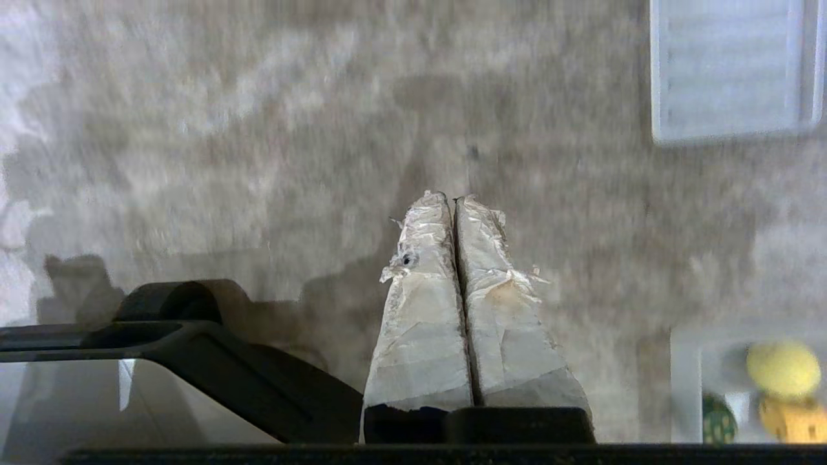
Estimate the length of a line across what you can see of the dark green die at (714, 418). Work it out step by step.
True span ≈ 3.7 cm
Edge pixels: (702, 419), (735, 418)
Apparent span = √((735 − 702)² + (419 − 418)²) = 33 px
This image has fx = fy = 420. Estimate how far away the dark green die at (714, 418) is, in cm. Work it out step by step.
Distance = focal length × true span ÷ apparent span = 420 × 3.7 ÷ 33 = 47.1 cm
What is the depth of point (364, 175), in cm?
51.8
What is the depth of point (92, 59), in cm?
51.8
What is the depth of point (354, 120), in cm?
50.9
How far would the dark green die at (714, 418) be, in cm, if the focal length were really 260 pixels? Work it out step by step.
Distance = focal length × true span ÷ apparent span = 260 × 3.7 ÷ 33 = 29.2 cm
